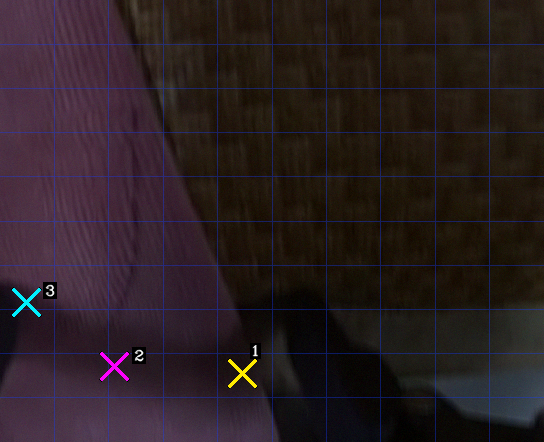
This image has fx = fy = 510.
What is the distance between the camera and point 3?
In camera coordinates, point 3 has a depth of 0.116 meters.
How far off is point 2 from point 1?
The vector from point 1 to point 2 has a length of 0.032 meters.
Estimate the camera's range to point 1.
Looking through the camera, point 1 is about 0.126 meters away.
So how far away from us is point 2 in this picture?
As far as I can tell, point 2 is 0.123 meters from the camera.
